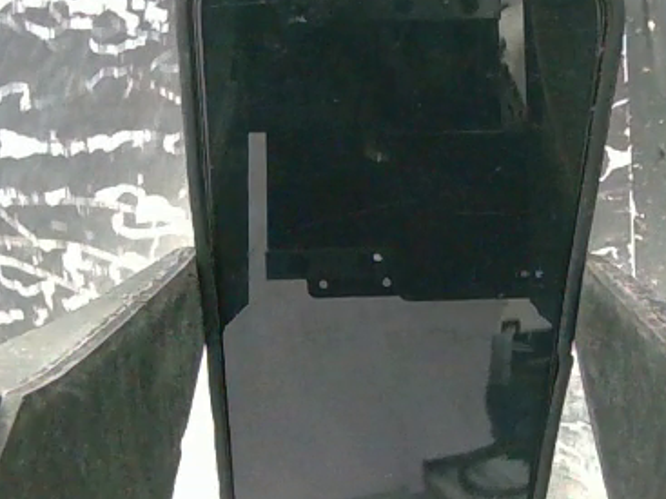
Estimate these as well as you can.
(1) Which is the closer of the two, the black case located at (x=398, y=267) or the spot at (x=77, y=167)?
Solution: the black case located at (x=398, y=267)
(2) Estimate, in the real 3D scene, the distance from the black case located at (x=398, y=267) to the spot at (x=69, y=227).
Solution: about 31.6 cm
(3) How far into the scene is the spot at (x=322, y=392), counting from the camera?
Solution: about 14.2 cm
(4) Estimate the true distance between the spot at (x=541, y=82) and the spot at (x=77, y=167).
Solution: about 36.1 cm
(5) How far is the spot at (x=322, y=392) to the spot at (x=287, y=276)?
Solution: about 2.5 cm
(6) What's the depth of the spot at (x=541, y=82) in this frame?
Solution: about 11.4 cm
(7) In three-dimensional space, how far apart are the spot at (x=565, y=35) and the spot at (x=191, y=144)?
Solution: about 6.6 cm
